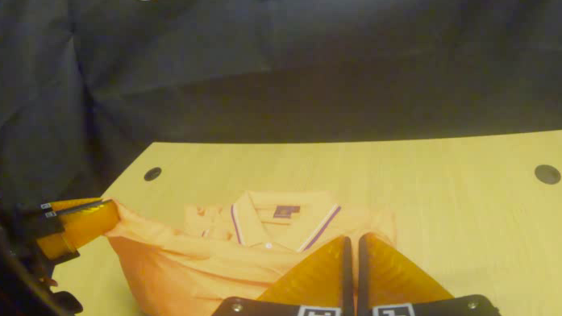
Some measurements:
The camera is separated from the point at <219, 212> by 42 cm.
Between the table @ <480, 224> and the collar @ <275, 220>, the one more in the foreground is the table.
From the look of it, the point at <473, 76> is 33 cm from the camera.
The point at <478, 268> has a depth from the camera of 22 cm.
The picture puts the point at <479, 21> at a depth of 26 cm.
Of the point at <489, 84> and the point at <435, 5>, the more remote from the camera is the point at <489, 84>.
